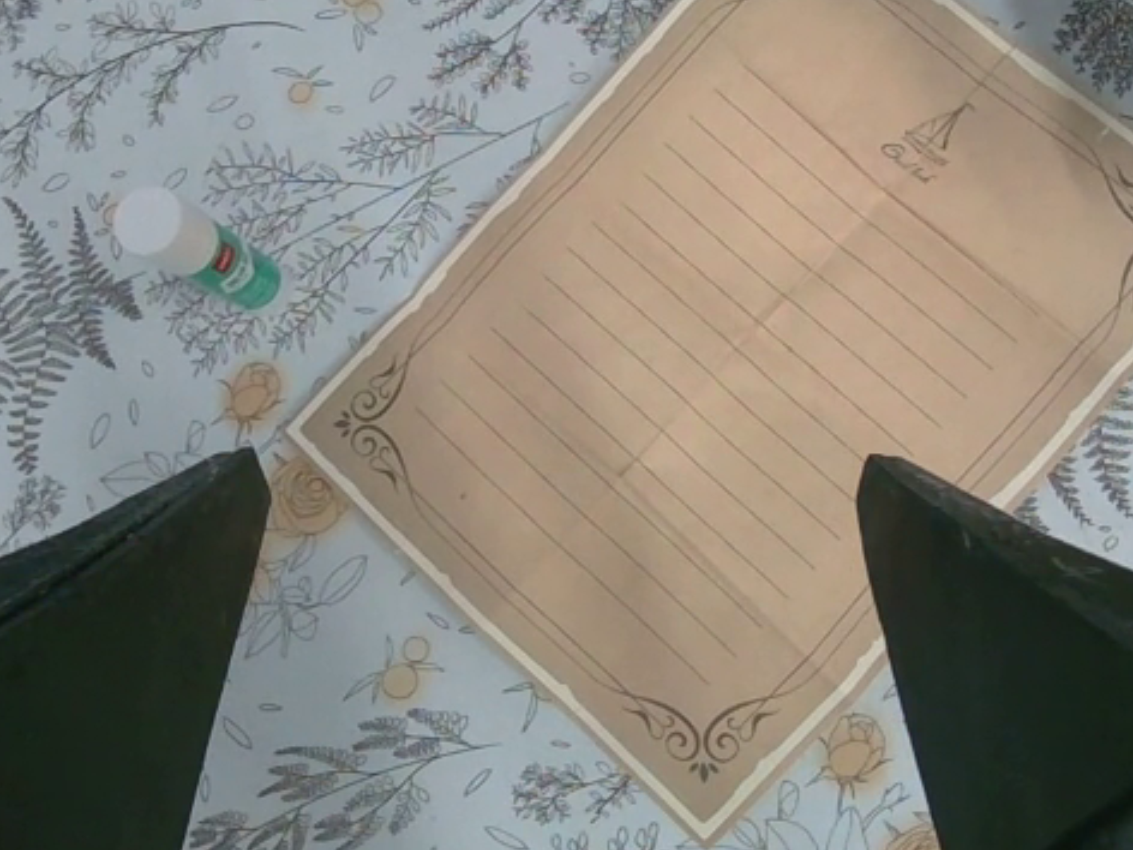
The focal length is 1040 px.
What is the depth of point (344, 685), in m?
0.325
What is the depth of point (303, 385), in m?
0.344
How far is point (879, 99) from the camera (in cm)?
33.7
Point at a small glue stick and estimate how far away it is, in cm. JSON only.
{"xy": [169, 231], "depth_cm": 27.1}
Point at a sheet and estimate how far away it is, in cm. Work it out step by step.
Location: (841, 253)
Opposite edges: (498, 640), (1030, 63)
Span in the image = √((1030 − 498)² + (640 − 63)²) = 785 px
Real span ≈ 25.1 cm
Distance from the camera = focal length × real span ÷ span in the image = 1040 × 25.1 ÷ 785 = 33.3 cm
